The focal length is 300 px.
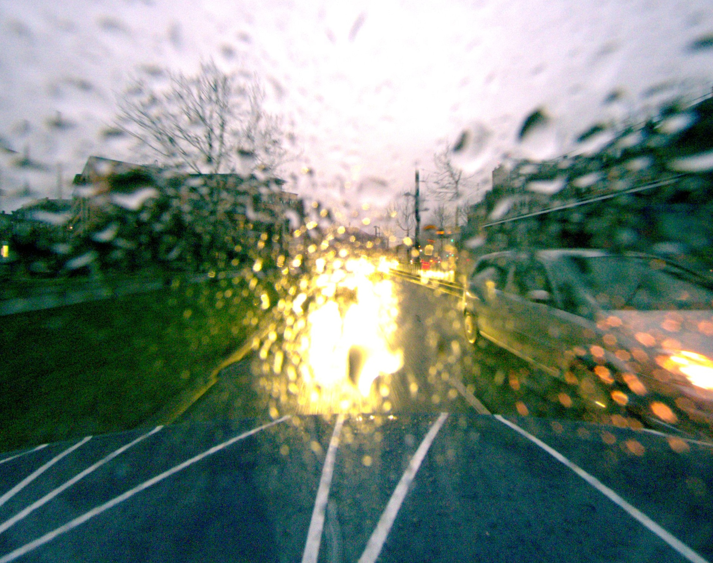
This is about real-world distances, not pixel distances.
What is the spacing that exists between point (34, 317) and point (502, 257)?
14052mm

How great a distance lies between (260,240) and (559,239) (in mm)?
55994

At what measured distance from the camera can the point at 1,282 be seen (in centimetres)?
859

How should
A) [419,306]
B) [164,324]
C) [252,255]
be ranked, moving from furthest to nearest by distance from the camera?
[252,255] → [419,306] → [164,324]

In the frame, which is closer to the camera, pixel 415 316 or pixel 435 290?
pixel 415 316

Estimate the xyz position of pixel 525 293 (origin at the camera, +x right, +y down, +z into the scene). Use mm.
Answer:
(3066, 192, 5721)

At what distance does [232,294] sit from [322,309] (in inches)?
153

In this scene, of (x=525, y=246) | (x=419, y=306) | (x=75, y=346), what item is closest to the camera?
(x=75, y=346)

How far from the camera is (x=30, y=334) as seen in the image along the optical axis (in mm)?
5615

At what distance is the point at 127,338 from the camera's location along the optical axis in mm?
5750

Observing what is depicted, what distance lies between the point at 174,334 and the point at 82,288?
440 inches

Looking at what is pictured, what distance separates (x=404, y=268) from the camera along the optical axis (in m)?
26.3

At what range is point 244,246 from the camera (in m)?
57.3

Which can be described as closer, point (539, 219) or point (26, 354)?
point (26, 354)

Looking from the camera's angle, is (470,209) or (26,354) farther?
(470,209)

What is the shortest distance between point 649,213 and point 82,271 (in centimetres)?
2683

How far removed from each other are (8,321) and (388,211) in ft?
81.7

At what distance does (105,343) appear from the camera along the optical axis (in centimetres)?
538

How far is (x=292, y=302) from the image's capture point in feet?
36.5

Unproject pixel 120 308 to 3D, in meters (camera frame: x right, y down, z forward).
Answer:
(-6.75, 0.77, 8.42)

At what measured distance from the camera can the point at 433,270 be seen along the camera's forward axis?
17.8 m

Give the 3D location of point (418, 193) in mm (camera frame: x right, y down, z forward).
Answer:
(4434, -6424, 21878)

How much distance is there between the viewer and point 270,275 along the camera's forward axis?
79.5 ft
